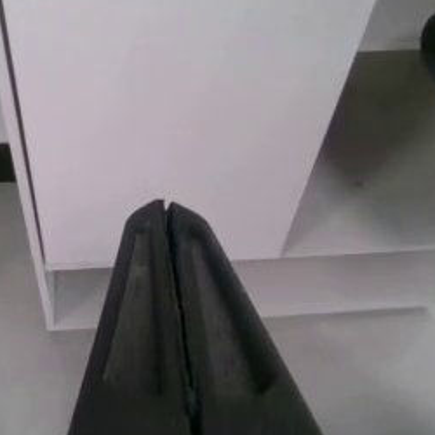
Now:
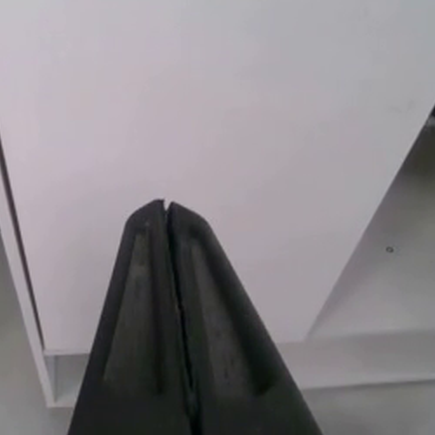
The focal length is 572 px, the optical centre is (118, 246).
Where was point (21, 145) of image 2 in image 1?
[28, 47]
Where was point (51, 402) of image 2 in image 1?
[51, 325]
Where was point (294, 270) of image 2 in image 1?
[266, 180]
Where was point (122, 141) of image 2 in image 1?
[112, 45]
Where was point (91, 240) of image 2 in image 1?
[87, 145]
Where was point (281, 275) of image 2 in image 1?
[254, 185]
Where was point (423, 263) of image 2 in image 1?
[388, 194]
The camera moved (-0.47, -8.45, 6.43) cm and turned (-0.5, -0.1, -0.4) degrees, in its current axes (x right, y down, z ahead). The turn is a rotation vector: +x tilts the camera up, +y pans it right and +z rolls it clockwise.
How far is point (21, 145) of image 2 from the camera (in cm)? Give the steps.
In image 1: (28, 47)
Lens distortion: small
With the camera's turn undone = (28, 47) rotated by (0.5, 0.1, 0.4) degrees = (30, 41)
Parallax in y = 41 − 145 = -104 px
Pixels from centre = 41 − 246 = -205 px
Depth = (focal length × move down − pixels from centre × move ahead) ÷ parallax = (572 × (-8.45) − (-205) × 6.43) ÷ (-104) = (-4833.4 − (-1318.15)) ÷ (-104) = -3515.25 ÷ (-104) = 33.8 cm
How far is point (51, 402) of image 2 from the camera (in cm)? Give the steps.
In image 1: (51, 325)
Lens distortion: small
With the camera's turn undone = (51, 325) rotated by (0.5, 0.1, 0.4) degrees = (52, 319)
Parallax in y = 319 − 402 = -83 px
Pixels from centre = 319 − 246 = 73 px
Depth = (focal length × move down − pixels from centre × move ahead) ÷ parallax = (572 × (-8.45) − 73 × 6.43) ÷ (-83) = (-4833.4 − 469.39) ÷ (-83) = -5302.79 ÷ (-83) = 63.9 cm
